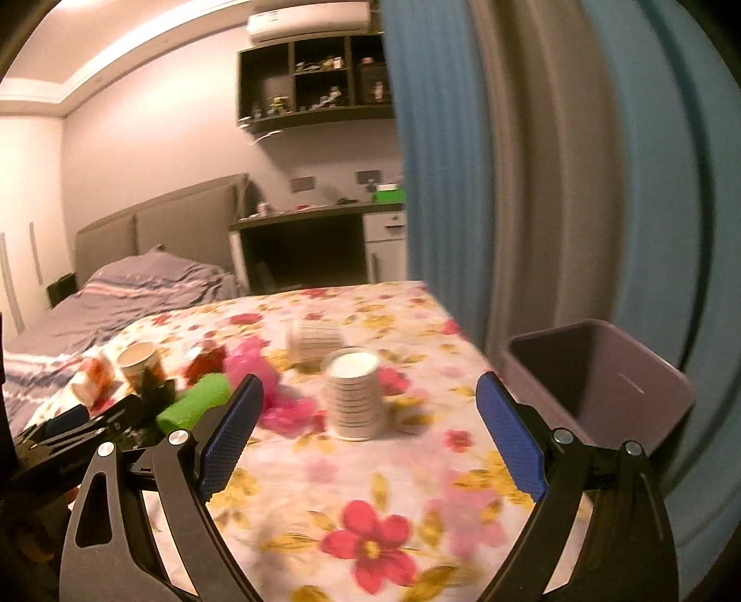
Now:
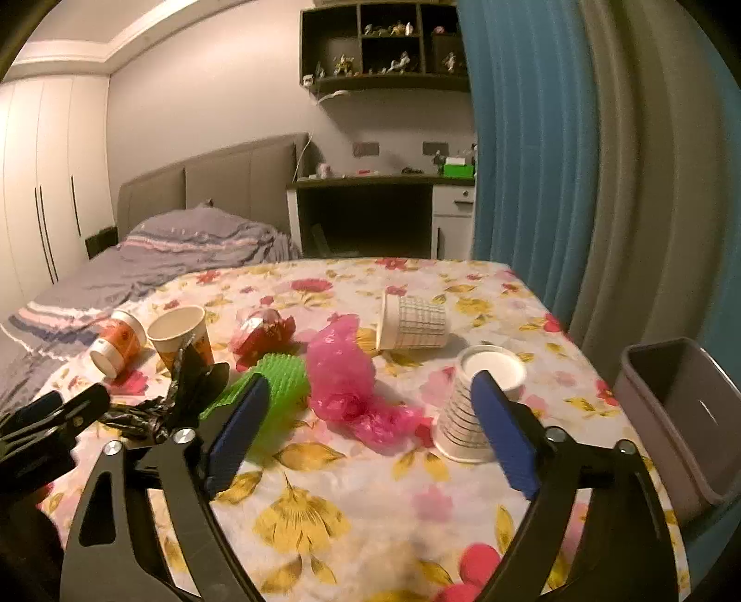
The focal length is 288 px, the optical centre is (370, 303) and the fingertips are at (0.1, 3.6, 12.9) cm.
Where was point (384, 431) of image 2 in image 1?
[285, 419]
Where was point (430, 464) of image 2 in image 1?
[320, 442]
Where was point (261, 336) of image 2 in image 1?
[202, 361]
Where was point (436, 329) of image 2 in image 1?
[332, 343]
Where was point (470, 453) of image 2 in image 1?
[351, 432]
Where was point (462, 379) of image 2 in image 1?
[332, 376]
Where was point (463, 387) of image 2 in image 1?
[334, 381]
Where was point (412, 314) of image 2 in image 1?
[309, 332]
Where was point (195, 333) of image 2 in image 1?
[151, 359]
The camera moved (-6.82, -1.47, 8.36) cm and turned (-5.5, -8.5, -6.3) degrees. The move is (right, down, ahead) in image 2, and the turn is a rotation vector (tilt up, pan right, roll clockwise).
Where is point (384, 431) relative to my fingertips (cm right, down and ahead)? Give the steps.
In image 1: (285, 419)
Lens distortion: too large to triangulate
Estimated depth ≈ 20.5 cm
Right of the camera ≈ 1.1 cm
Down from the camera ≈ 9.8 cm
Offset = (right, down, depth) − fingertips = (1.1, 9.8, 20.5) − (0.1, 3.6, 12.9) = (1.0, 6.2, 7.6) cm
Is that point where the fingertips would close? no
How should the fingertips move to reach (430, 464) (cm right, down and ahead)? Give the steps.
In image 1: (320, 442)
Lens distortion: too large to triangulate
Estimated depth ≈ 19.2 cm
Right of the camera ≈ 4.6 cm
Down from the camera ≈ 12.3 cm
Offset = (right, down, depth) − fingertips = (4.6, 12.3, 19.2) − (0.1, 3.6, 12.9) = (4.5, 8.7, 6.3) cm
Is that point where the fingertips would close? no
